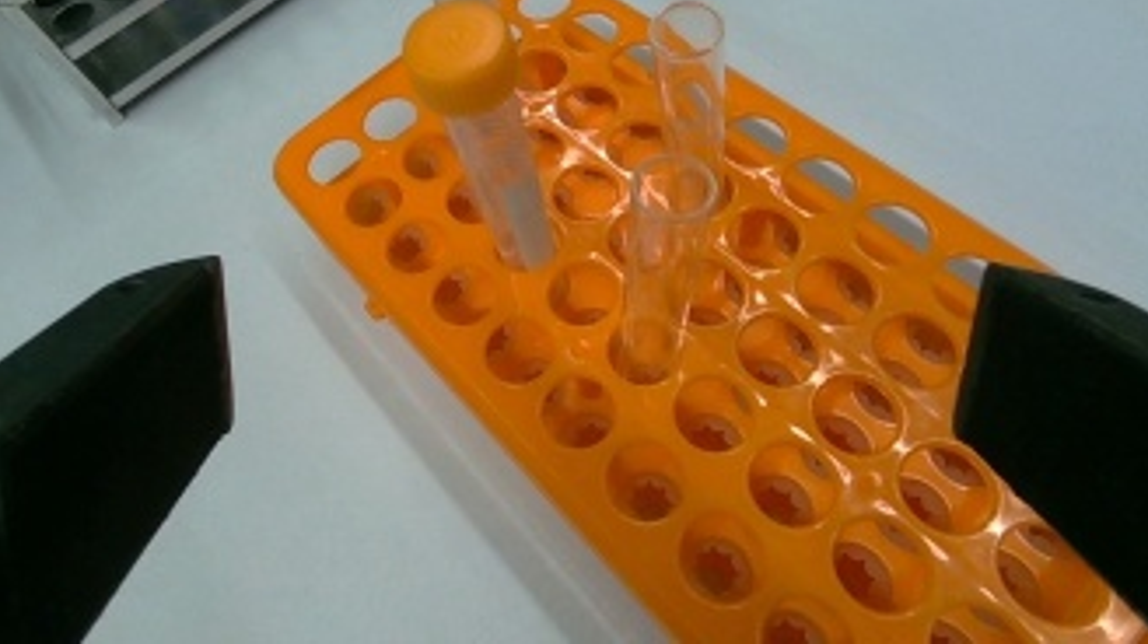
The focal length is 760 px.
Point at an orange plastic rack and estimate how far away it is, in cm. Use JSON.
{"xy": [768, 484], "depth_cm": 17.3}
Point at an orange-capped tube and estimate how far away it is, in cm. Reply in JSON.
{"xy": [460, 61], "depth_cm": 13.6}
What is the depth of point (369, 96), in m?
0.25
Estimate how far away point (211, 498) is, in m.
0.24
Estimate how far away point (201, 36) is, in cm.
33.7
